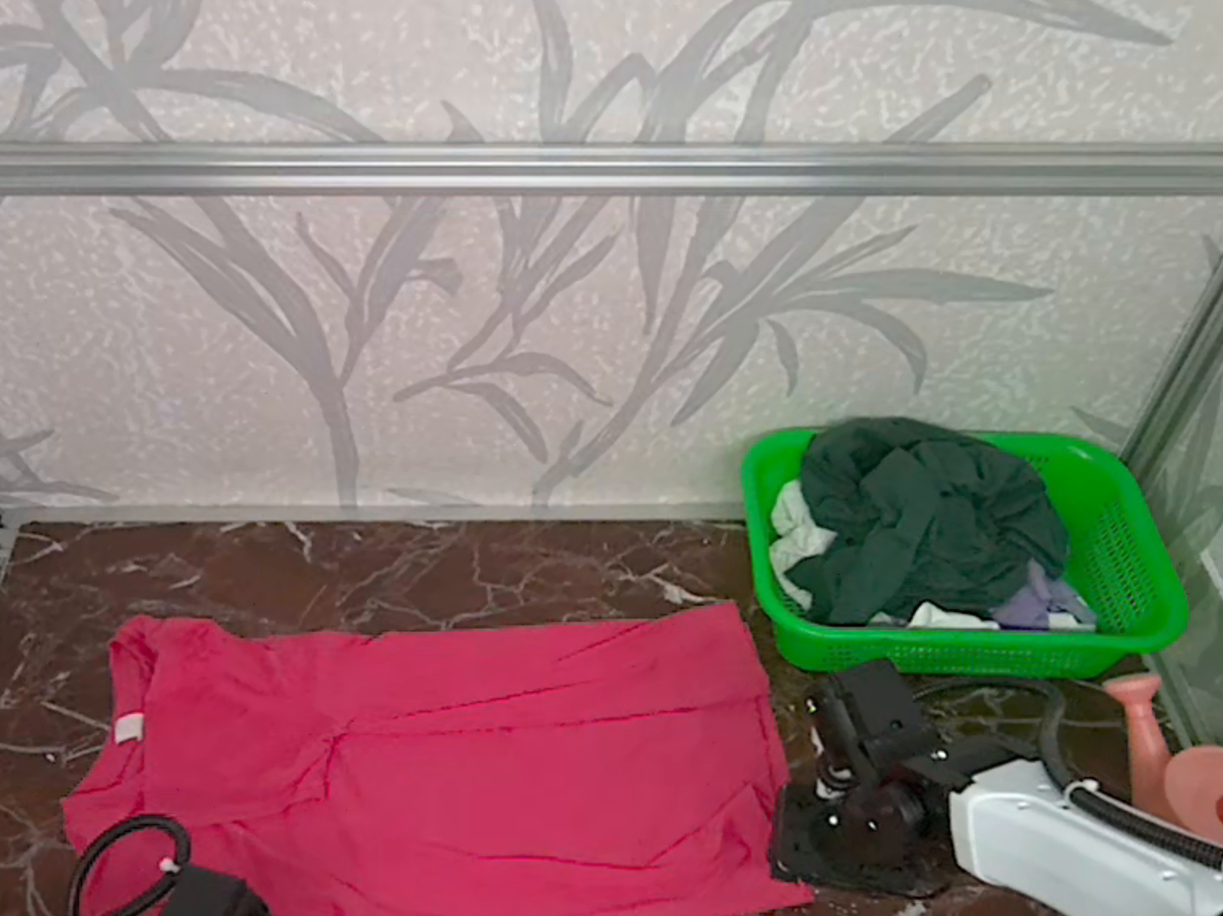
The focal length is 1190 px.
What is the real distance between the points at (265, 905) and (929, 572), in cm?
65.6
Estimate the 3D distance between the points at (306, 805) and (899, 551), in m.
0.571
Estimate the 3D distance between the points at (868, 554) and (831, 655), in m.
0.101
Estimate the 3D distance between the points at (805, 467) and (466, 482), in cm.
34.7
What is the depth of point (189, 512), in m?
1.279
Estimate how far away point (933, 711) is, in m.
1.086
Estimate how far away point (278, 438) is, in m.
1.209
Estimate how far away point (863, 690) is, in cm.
75.6
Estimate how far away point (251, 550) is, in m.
1.226
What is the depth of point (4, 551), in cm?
123.1
